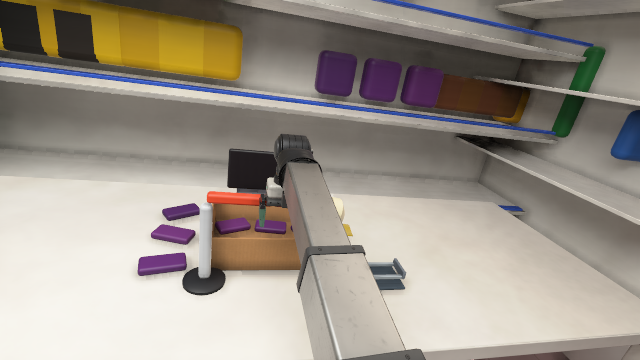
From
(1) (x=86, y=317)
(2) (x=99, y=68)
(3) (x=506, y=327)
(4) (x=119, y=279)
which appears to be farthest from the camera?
(2) (x=99, y=68)

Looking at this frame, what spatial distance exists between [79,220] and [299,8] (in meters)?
1.18

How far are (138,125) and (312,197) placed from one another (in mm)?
1603

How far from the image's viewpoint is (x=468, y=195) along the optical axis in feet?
6.95

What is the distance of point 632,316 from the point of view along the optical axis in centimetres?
101.8

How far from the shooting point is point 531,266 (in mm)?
1206

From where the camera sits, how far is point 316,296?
0.40 metres

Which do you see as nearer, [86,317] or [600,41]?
[86,317]

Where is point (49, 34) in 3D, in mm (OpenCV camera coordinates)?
(-1165, -627, 1392)

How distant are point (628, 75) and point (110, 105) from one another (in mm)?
2568

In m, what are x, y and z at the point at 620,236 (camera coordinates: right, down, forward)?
(1.402, 0.264, 1.508)

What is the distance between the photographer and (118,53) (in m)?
1.47

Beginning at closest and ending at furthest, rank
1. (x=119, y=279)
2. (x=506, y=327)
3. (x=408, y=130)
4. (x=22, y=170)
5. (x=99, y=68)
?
(x=119, y=279), (x=506, y=327), (x=22, y=170), (x=99, y=68), (x=408, y=130)

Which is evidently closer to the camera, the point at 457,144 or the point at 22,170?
the point at 22,170

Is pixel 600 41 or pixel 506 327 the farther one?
pixel 600 41

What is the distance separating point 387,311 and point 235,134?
1.68m

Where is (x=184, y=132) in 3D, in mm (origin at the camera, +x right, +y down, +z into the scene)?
(-773, -271, 1843)

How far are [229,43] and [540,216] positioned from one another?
1.98 m

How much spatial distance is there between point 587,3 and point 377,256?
5.093ft

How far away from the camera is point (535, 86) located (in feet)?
5.35

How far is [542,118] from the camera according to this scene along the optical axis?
6.347 feet

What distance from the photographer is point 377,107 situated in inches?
77.06

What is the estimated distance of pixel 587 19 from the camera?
1715mm
